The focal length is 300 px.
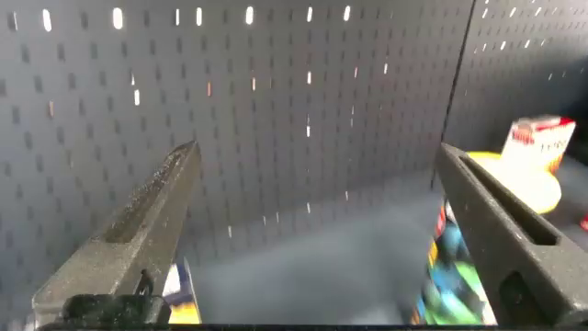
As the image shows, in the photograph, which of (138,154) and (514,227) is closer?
(514,227)

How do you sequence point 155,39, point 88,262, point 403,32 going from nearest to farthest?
point 88,262 < point 155,39 < point 403,32

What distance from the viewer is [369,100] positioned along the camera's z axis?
447 mm

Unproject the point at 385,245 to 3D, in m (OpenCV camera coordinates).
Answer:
(0.139, 0.115, 0.452)

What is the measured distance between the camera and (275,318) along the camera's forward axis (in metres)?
0.335

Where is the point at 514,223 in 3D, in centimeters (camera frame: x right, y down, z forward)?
(6.2, 1.5, 8.4)

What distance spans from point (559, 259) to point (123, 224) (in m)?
0.112

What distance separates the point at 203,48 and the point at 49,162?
195 millimetres

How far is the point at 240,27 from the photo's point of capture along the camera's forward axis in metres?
0.330

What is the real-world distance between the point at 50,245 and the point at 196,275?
0.165 m

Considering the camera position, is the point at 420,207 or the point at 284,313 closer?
the point at 284,313

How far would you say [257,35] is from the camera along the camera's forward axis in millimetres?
341

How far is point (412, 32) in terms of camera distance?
42.9 centimetres

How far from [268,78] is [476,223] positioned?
312 millimetres

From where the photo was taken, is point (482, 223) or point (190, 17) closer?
point (482, 223)

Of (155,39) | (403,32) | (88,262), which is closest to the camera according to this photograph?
(88,262)

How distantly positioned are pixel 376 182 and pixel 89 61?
0.429 metres

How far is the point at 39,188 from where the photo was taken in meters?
0.305

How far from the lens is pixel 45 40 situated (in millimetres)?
264

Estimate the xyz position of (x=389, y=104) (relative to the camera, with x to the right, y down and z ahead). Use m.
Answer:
(0.148, -0.100, 0.465)

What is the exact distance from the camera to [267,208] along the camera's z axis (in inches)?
17.06

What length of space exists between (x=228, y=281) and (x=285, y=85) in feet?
0.846

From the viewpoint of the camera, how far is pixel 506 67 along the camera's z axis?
1.792 ft
